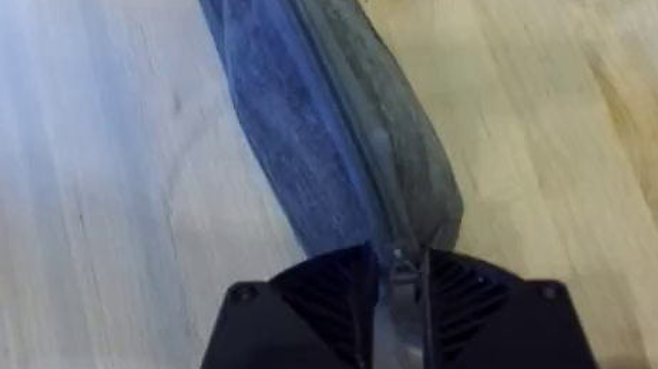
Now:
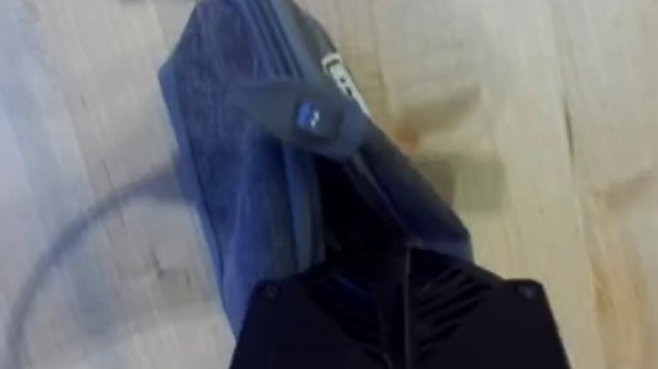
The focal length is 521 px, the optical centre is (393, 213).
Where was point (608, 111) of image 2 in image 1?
out of view
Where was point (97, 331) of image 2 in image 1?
[128, 161]
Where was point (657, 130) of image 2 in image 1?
out of view
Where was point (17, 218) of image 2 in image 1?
[78, 74]
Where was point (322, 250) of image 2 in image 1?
moved
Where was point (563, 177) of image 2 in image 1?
out of view
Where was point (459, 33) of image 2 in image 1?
out of view
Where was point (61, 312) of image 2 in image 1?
[103, 147]
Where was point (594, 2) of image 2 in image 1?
out of view
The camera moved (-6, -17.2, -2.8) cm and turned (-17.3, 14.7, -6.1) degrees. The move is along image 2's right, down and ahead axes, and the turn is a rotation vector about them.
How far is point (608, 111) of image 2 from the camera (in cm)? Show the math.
Match in image 1: out of view, so can't triangulate
Depth by eye ≈ 27.3 cm
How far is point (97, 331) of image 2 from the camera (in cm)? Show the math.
Match in image 1: (128, 161)
Lens distortion: small
With the camera's turn undone = (128, 161) rotated by (17.3, -14.7, 6.1) degrees = (-93, -85)
Disparity in y = -85 - 331 = -416 px
Pixels from centre = -85 - 213 = -298 px
Depth = (focal length · move down - pixels from centre · move ahead) / disparity = (521 · (-17.2) - (-298) · (-2.8)) / (-416) = (-8961.2 - 834.4) / (-416) = -9795.6 / (-416) = 23.5 cm
